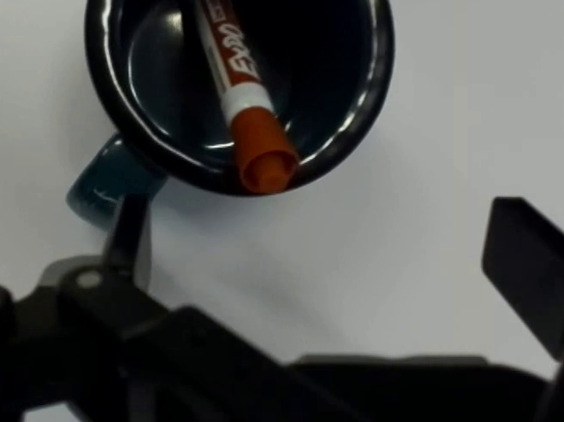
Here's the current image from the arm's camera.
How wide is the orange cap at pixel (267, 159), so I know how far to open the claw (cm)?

It's about 1.8 cm across.

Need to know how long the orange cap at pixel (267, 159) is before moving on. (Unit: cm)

Approximately 3.0 cm.

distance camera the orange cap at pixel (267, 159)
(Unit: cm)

It's about 19.5 cm away.

